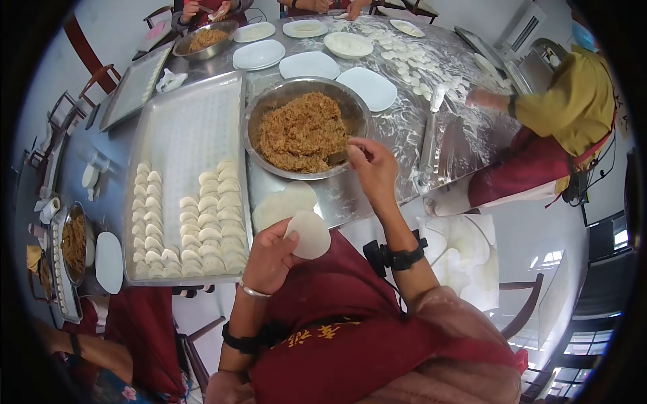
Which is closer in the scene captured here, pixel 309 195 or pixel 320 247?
pixel 320 247

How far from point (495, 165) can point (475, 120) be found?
0.631 feet

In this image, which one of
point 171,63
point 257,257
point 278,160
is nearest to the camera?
point 257,257

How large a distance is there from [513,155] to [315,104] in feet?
2.23

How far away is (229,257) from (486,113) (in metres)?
1.05

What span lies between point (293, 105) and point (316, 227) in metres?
0.28

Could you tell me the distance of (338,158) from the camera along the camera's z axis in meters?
0.44

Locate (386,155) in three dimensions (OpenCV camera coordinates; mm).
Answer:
(99, -72, 319)

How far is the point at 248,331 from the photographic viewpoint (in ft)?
0.85

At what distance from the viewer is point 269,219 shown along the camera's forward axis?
1.428 feet

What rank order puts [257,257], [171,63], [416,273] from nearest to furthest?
[257,257], [416,273], [171,63]

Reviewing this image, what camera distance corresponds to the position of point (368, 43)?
576mm

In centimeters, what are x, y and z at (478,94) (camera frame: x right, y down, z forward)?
(46.3, -32.0, 43.7)

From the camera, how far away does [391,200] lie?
1.057 ft

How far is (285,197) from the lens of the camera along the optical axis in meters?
0.45

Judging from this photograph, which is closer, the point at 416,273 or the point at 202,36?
the point at 416,273

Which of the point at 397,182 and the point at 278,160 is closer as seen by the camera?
the point at 278,160

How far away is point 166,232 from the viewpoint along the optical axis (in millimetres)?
398

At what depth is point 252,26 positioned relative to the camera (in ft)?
2.06

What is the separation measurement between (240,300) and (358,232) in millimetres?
883

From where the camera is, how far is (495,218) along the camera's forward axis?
1031 mm

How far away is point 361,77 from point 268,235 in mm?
545

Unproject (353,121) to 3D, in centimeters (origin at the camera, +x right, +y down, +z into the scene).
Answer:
(7.0, -19.5, 48.2)
